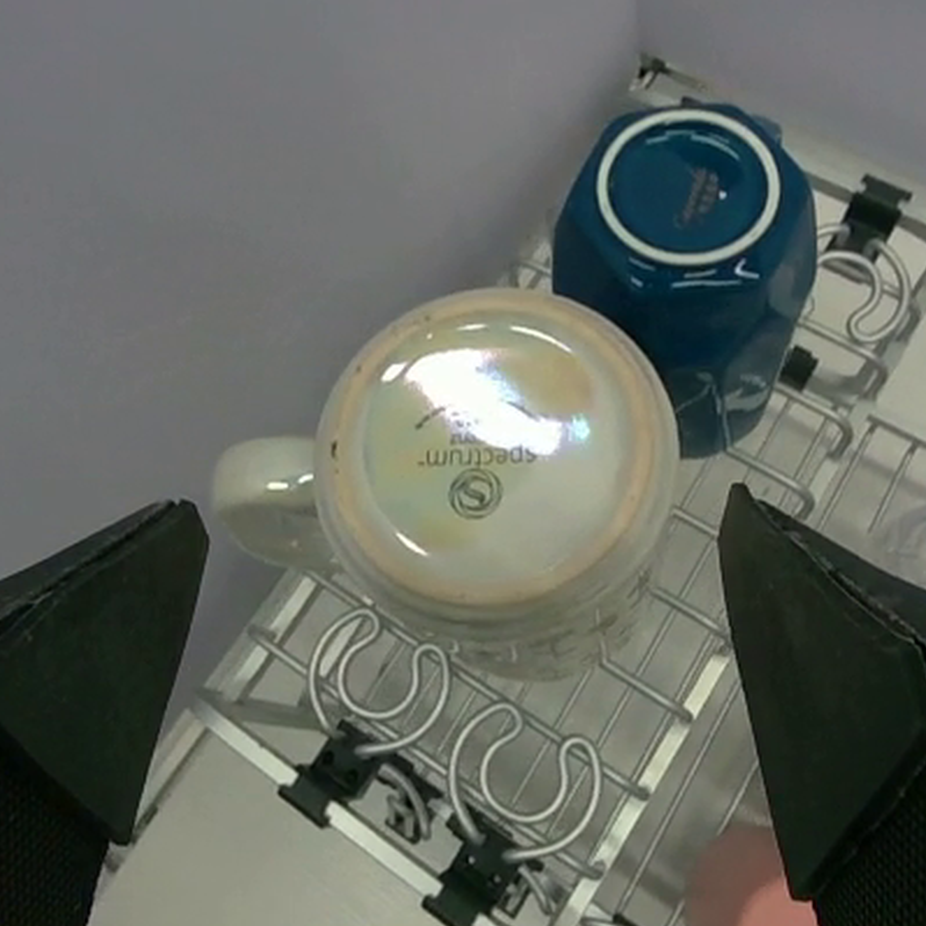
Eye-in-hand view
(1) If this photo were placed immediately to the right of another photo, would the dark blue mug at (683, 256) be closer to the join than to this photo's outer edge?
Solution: No
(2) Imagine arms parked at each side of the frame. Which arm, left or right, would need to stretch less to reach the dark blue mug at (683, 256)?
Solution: Right
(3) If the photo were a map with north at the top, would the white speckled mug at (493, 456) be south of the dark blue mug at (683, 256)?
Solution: Yes
